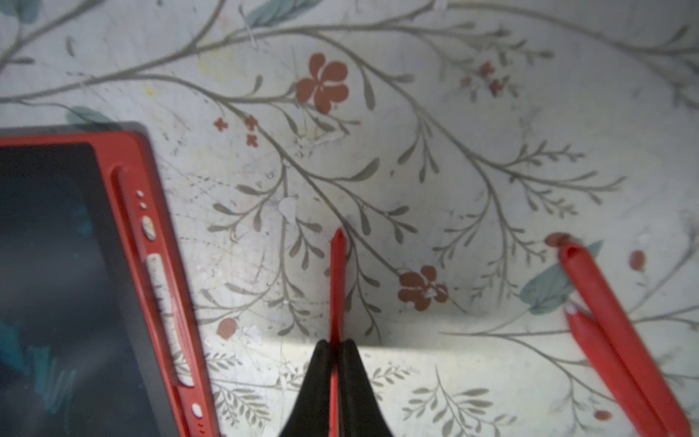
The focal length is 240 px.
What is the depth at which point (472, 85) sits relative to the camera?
74 mm

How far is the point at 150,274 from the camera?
92mm

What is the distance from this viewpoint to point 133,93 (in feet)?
0.251

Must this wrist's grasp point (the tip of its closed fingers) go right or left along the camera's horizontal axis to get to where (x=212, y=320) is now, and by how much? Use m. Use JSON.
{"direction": "left", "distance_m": 0.052}

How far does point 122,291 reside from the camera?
3.61 inches

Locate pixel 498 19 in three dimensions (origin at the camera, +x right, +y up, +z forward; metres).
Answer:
(0.045, 0.051, 0.069)

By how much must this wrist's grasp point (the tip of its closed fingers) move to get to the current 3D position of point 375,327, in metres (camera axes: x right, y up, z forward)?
(0.014, 0.008, 0.003)

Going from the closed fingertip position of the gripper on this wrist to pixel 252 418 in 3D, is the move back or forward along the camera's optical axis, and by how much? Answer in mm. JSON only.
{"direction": "forward", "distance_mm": 18}

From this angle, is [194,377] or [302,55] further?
[194,377]

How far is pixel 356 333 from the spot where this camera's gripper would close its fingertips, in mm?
9

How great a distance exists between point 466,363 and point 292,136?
0.109m

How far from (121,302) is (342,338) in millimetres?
85

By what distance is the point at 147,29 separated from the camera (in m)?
0.071

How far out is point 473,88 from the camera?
2.90 inches

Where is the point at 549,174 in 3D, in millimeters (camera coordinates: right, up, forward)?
(69, 12, 80)

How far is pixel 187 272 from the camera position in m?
0.093

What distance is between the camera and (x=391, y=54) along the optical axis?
0.072 meters

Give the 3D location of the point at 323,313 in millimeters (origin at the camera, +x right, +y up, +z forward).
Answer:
(-6, -36, 97)

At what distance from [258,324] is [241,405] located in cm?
4.3

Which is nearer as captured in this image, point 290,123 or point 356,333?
point 290,123

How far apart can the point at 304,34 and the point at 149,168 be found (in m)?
0.063

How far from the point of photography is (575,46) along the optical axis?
7.0 cm

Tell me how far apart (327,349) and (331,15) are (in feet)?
0.324

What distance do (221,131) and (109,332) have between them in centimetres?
8.8

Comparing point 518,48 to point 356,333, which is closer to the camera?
point 518,48
